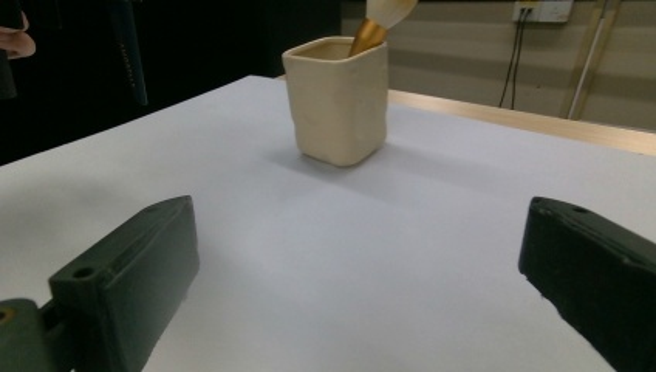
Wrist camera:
Operator: How long is the cream square cup in reality (cm)?
Robot: about 13.6 centimeters
Operator: How wide do my fingers need to spread to hold the cream square cup (cm)?
Robot: about 9.5 centimeters
Operator: I want to know how far the large makeup brush is from the camera. In cm, please.
Robot: about 29.6 centimeters
